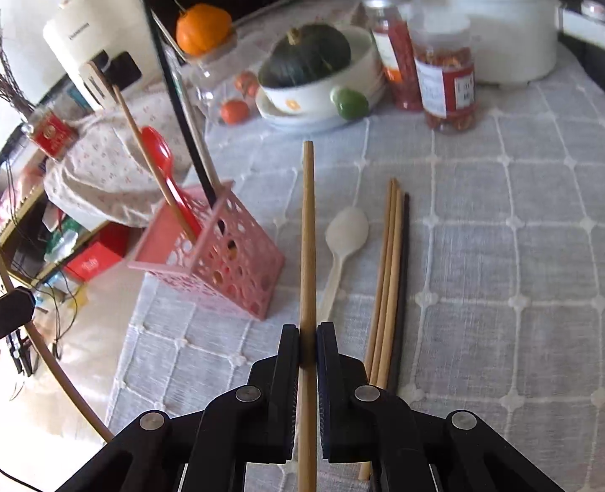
Question: Say the depth of pixel 155,80. Roughly is fine.
Answer: roughly 51 cm

Question: From pixel 444,306, how far is pixel 202,223? Roughly is fine.
Answer: roughly 21 cm

Question: Find which of pixel 212,344 and pixel 444,306 lies farther from the camera.
Answer: pixel 212,344

Question: From pixel 212,344, how far is pixel 155,80? Roughly is fine.
Answer: roughly 54 cm

Question: Find the distance between pixel 202,223 and the camera. Roughly is fine.
Answer: roughly 26 cm

Question: I want to know how far pixel 351,220 is from pixel 400,25. Roughly is fine.
Answer: roughly 20 cm

